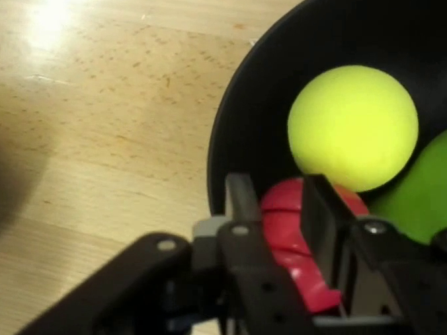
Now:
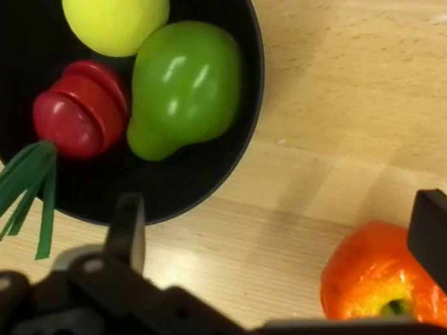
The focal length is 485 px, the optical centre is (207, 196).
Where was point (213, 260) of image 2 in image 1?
out of view
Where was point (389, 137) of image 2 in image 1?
out of view
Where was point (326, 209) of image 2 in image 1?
out of view
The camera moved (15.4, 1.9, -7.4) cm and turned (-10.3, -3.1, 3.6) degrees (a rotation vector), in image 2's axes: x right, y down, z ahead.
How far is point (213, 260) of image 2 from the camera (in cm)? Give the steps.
Match in image 1: out of view, so can't triangulate
Depth by eye: about 34.8 cm
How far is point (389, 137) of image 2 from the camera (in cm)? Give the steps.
Match in image 1: out of view, so can't triangulate
Depth by eye: about 29.9 cm
